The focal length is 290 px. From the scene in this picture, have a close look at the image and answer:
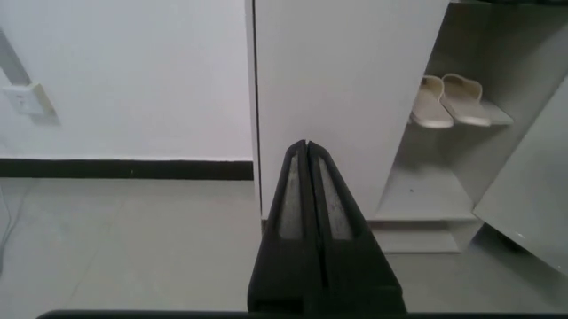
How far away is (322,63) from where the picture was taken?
0.375 m

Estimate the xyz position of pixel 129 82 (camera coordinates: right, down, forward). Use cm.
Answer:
(-34.8, -18.3, 65.8)

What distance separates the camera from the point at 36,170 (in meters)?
0.806

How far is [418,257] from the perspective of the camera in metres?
0.680

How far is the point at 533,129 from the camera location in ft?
1.491

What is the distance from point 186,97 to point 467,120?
0.575 meters

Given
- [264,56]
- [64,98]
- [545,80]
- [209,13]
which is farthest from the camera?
[64,98]

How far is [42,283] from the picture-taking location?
60.9cm

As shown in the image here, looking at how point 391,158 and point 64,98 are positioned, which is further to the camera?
point 64,98

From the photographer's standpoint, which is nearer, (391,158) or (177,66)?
(391,158)

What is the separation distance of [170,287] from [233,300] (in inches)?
5.38

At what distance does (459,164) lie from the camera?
672 millimetres

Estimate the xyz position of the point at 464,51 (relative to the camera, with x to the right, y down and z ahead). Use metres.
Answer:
(0.394, -0.243, 0.628)

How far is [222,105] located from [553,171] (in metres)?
0.639

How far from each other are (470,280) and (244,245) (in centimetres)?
51.2

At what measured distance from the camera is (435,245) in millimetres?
684

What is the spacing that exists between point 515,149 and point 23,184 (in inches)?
46.28

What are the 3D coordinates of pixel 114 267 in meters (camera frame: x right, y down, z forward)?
(-0.371, 0.228, 0.640)

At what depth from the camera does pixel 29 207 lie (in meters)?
0.755

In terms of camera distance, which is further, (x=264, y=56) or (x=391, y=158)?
(x=391, y=158)

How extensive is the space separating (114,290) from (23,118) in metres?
0.484

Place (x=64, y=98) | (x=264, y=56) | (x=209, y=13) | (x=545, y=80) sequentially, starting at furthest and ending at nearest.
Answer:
(x=64, y=98) → (x=209, y=13) → (x=545, y=80) → (x=264, y=56)

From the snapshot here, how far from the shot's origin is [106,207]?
0.758 metres
